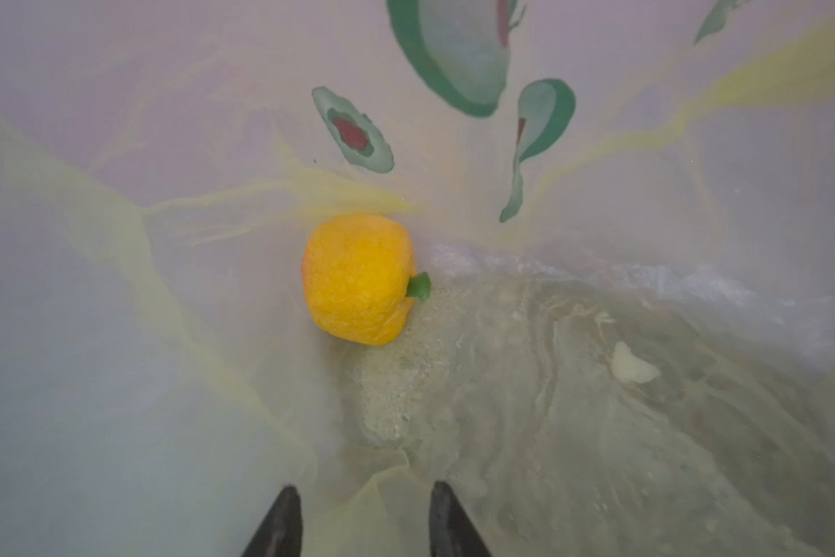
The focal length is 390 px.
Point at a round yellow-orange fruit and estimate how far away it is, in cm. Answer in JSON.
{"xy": [357, 259], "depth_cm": 18.3}
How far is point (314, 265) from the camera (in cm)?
18.8
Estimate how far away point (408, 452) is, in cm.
18.6
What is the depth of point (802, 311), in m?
0.18
